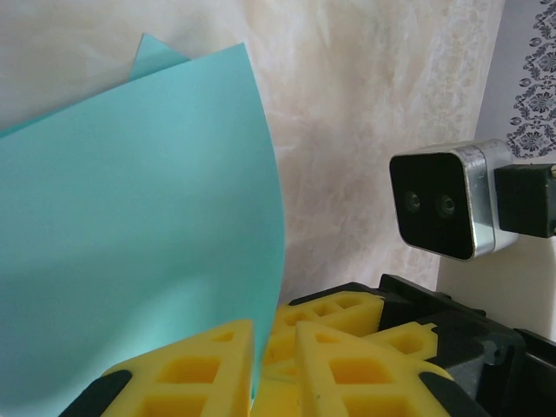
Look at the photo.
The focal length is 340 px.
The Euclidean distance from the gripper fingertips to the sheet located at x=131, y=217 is 51 millimeters.
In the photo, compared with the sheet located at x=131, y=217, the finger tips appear lower.
